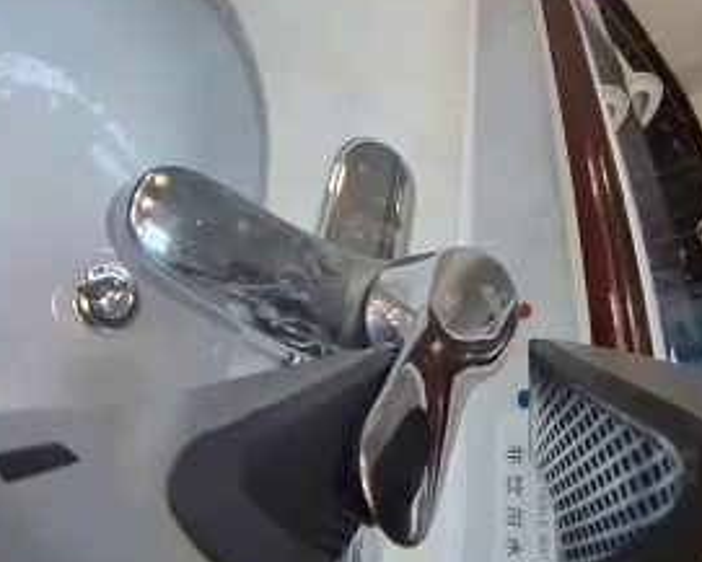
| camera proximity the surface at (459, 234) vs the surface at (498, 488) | surface at (498, 488) |
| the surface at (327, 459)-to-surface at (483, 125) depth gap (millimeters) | 241 |
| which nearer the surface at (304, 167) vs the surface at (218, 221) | surface at (218, 221) |
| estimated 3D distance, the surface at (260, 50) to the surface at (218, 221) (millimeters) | 181 |
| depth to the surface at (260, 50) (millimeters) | 240 |
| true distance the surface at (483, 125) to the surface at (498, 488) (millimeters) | 288 |
